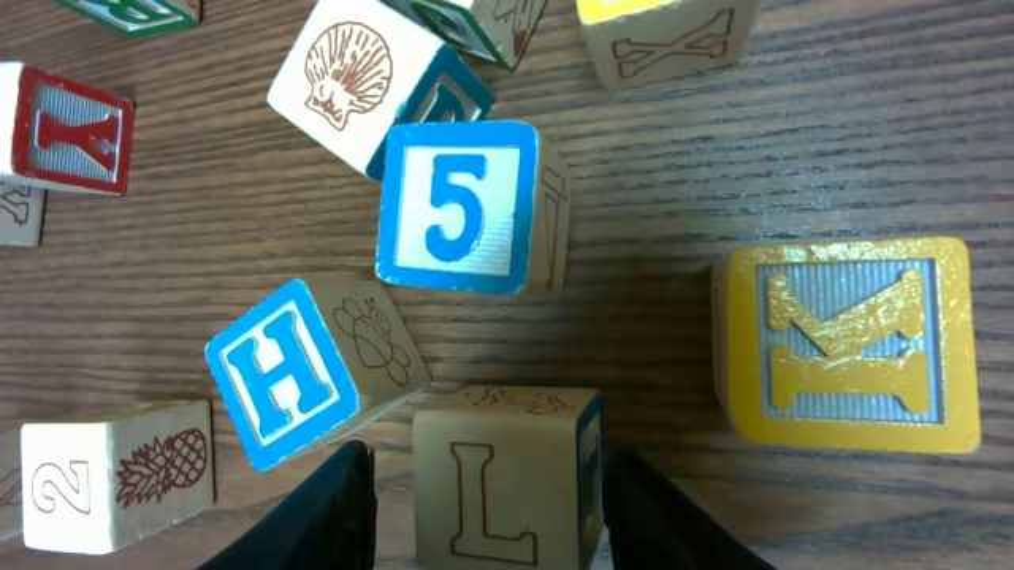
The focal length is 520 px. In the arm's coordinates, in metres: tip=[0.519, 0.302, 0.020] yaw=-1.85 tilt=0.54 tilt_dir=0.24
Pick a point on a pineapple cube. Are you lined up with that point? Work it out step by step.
Pineapple cube: pixel (110, 464)
Where the gripper would land: (501, 471)
Gap right in the image: about -0.094 m
Gap up in the image: about -0.007 m
Image right, in the arm's axes = (cos(yaw), sin(yaw)) = (cos(-1.85), sin(-1.85)) = (-0.276, -0.961)
Image up, in the arm's axes = (-sin(yaw), cos(yaw)) = (0.961, -0.276)
Move = gap right * image right + gap up * image up = -0.094 * (-0.276, -0.961) + (-0.007) * (0.961, -0.276) = (0.019, 0.092) m
Target = tip + move = (0.519, 0.302) + (0.019, 0.092) = (0.538, 0.394) m
Distance to move = sqrt(0.019^2 + 0.092^2) = 0.094 m
Lined up (within 0.02 m)? 0.094 >= 0.02, so no
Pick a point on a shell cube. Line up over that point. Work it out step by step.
Shell cube: pixel (352, 79)
Where the gripper would land: (501, 471)
Gap right in the image: about -0.028 m
Gap up in the image: about 0.074 m
Image right, in the arm's axes = (cos(yaw), sin(yaw)) = (cos(-1.85), sin(-1.85)) = (-0.276, -0.961)
Image up, in the arm's axes = (-sin(yaw), cos(yaw)) = (0.961, -0.276)
Move = gap right * image right + gap up * image up = -0.028 * (-0.276, -0.961) + 0.074 * (0.961, -0.276) = (0.079, 0.006) m
Target = tip + move = (0.519, 0.302) + (0.079, 0.006) = (0.598, 0.308) m
Distance to move = sqrt(0.079^2 + 0.006^2) = 0.079 m
Lined up before the move (within 0.02 m)? 0.079 >= 0.02, so no
